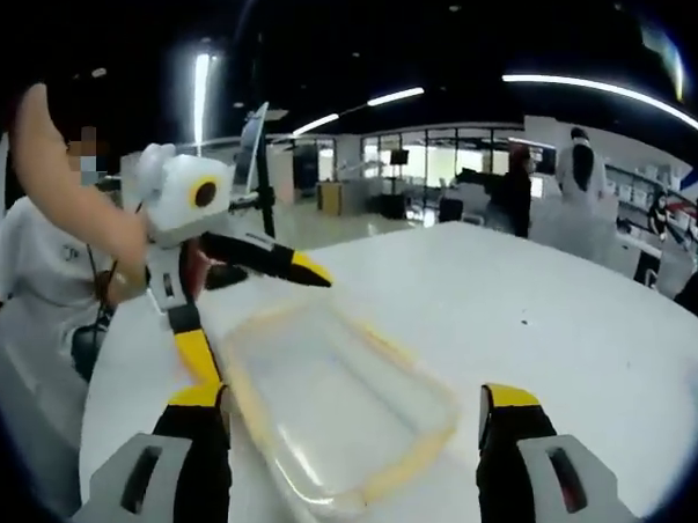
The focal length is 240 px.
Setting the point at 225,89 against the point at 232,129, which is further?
the point at 232,129

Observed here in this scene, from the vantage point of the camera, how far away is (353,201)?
4.806m

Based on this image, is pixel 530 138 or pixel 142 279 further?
pixel 530 138

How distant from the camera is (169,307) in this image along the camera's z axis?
0.435 ft

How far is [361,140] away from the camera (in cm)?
526.2

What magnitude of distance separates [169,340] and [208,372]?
0.235 meters

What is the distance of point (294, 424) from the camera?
175 millimetres

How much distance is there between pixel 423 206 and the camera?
14.974 feet

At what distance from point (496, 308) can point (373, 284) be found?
21.8 centimetres

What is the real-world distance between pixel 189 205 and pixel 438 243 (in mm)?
638

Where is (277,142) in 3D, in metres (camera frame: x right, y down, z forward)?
(-1.646, -2.739, 4.997)

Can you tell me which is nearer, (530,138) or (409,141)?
(530,138)

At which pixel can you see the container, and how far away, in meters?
[338,404], 0.198 meters

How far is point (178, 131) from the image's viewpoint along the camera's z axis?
3.618 metres

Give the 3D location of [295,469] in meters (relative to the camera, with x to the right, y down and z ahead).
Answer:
(-0.041, 0.157, 0.132)

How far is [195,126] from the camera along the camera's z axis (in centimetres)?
370.1

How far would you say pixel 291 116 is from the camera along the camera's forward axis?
4.565 meters

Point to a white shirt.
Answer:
[48, 260]

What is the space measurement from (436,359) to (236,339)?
249 millimetres
